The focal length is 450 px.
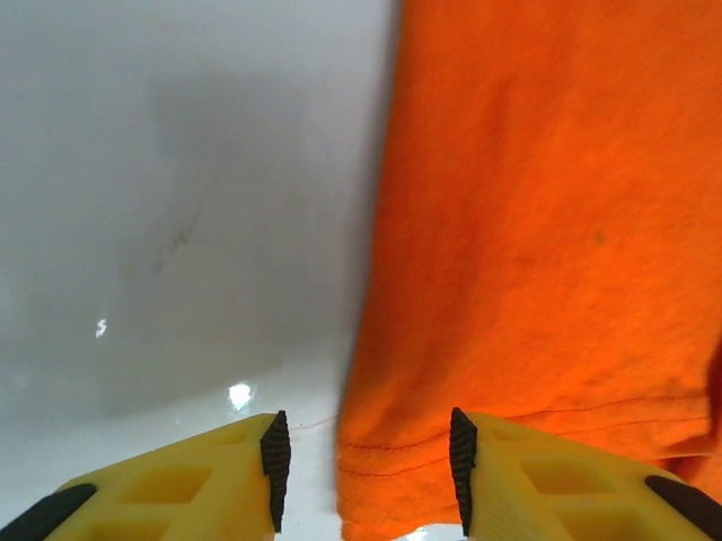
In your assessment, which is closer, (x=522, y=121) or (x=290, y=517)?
(x=522, y=121)

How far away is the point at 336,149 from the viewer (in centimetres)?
9.7

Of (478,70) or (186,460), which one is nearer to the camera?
(186,460)

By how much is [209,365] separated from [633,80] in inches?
4.82

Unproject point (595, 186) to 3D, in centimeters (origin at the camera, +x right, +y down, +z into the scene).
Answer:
(6.0, -2.1, 11.3)

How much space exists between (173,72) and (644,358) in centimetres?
14.9

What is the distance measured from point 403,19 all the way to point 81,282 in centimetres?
8.7

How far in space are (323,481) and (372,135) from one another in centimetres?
9.3

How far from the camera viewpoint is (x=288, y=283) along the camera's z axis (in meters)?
0.10

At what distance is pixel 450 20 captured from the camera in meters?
0.09

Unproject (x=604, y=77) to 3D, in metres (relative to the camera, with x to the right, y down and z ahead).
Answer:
(0.057, -0.046, 0.104)

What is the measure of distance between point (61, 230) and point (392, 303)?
73mm

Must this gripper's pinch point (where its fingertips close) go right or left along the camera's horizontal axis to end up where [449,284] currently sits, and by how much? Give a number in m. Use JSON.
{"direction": "right", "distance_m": 0.021}

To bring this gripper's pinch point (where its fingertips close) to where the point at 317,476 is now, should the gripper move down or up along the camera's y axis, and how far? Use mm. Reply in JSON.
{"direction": "down", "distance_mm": 22}

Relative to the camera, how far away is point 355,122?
3.81 inches

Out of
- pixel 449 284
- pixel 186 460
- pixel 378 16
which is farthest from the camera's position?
pixel 449 284

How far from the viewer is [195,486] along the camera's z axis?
0.231ft

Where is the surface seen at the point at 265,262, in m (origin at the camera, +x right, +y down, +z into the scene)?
(-0.022, -0.002, 0.101)

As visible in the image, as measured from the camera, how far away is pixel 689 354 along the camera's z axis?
14.0 cm

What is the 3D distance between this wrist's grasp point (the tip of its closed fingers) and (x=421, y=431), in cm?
2.9

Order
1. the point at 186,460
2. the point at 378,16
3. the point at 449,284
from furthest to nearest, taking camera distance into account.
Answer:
the point at 449,284 → the point at 378,16 → the point at 186,460

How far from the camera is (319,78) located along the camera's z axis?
9.2cm

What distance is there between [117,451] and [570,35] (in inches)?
5.61

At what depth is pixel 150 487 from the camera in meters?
0.07

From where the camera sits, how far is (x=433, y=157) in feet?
0.33

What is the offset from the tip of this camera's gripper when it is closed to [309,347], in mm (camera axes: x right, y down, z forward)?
(-14, -16, 16)

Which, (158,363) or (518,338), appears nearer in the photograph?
(158,363)
